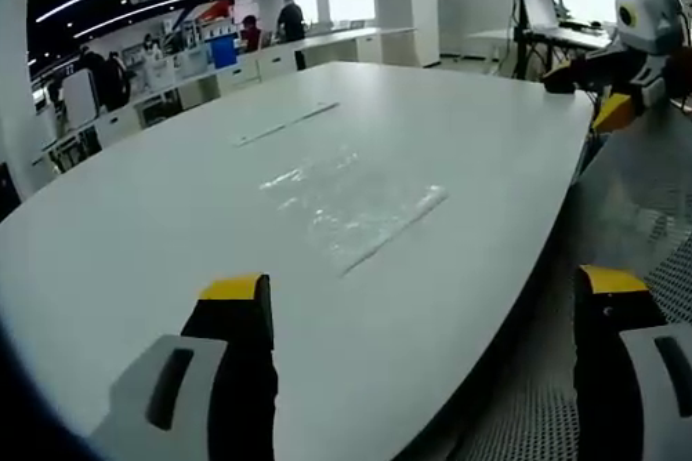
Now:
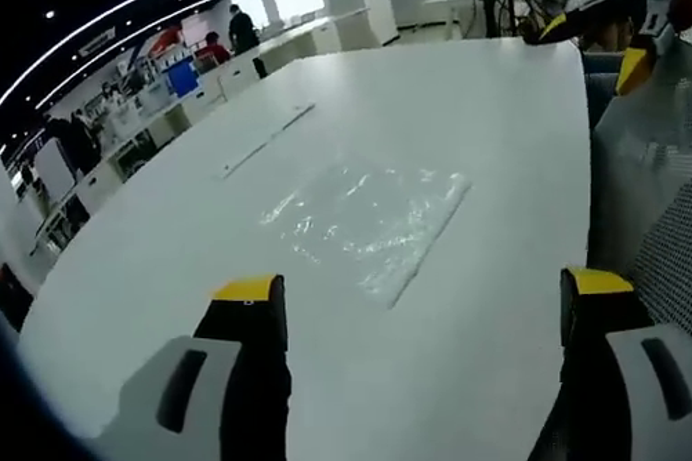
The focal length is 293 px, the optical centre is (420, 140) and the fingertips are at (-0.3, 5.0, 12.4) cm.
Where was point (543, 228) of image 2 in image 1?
[499, 244]
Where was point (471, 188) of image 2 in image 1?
[446, 200]
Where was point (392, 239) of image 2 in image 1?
[366, 224]
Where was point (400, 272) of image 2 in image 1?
[363, 250]
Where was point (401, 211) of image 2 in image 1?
[381, 204]
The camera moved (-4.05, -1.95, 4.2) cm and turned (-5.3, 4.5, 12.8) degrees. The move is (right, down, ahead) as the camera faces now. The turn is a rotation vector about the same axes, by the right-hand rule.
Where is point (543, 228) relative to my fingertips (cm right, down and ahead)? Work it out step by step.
In image 1: (499, 244)
Lens distortion: too large to triangulate
Depth ≈ 25.7 cm
Right of the camera ≈ 11.9 cm
Down from the camera ≈ 8.5 cm
From the fingertips = (right, down, depth) - fingertips = (11.9, 8.5, 25.7) - (-0.3, 5.0, 12.4) = (12.2, 3.5, 13.3) cm
Would the fingertips close on that exact spot? no
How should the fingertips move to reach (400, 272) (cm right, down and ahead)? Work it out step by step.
In image 1: (363, 250)
Lens distortion: small
Without the rotation = (363, 250) rotated by (5.3, -4.5, -12.8) degrees = (364, 234)
Shift in y = 234 - 272 = -38 px
Pixels from centre = 234 - 140 = 94 px
Depth = (focal length × move down - pixels from centre × move ahead) / shift = (293 × (-1.95) - 94 × 4.2) / (-38) = (-571.35 - 394.8) / (-38) = -966.15 / (-38) = 25.4 cm
Right of the camera ≈ -1.8 cm
Down from the camera ≈ 12.4 cm
From the fingertips = (right, down, depth) - fingertips = (-1.8, 12.4, 25.4) - (-0.3, 5.0, 12.4) = (-1.5, 7.4, 13.0) cm
Would the fingertips close on that exact spot? no
